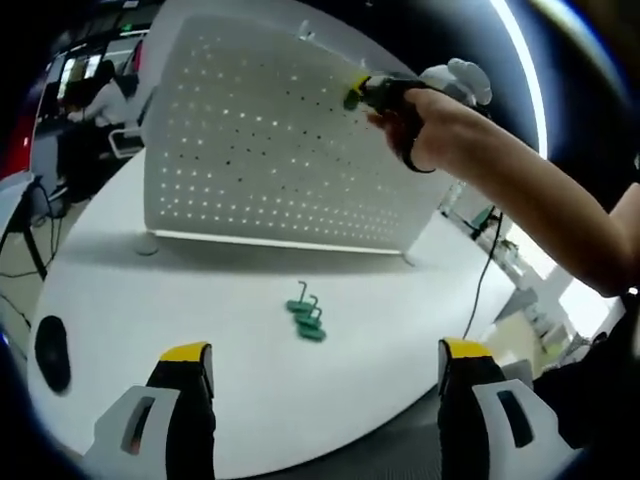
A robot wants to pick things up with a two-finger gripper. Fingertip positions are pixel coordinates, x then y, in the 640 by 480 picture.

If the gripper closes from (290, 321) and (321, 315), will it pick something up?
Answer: Yes

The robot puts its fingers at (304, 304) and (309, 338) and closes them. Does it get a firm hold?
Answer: No

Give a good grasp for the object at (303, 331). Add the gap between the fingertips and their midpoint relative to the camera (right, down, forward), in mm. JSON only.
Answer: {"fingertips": [[289, 320], [323, 312]], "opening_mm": 65, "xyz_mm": [-25, 112, 320]}

